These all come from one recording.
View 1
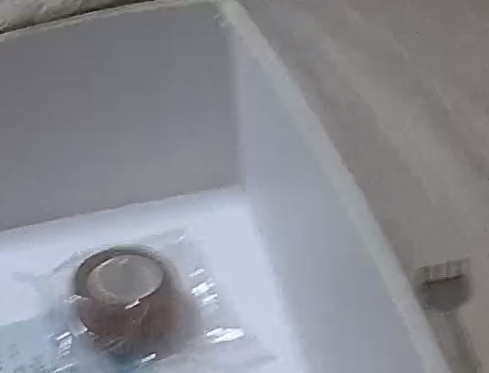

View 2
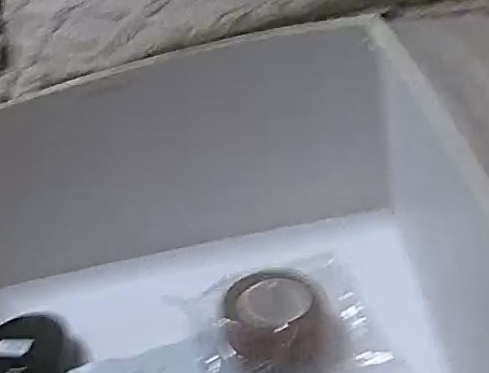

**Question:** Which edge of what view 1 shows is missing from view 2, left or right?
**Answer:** Right.

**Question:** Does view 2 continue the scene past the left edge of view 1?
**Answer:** Yes.

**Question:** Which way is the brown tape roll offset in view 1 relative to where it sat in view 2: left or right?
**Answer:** Left.

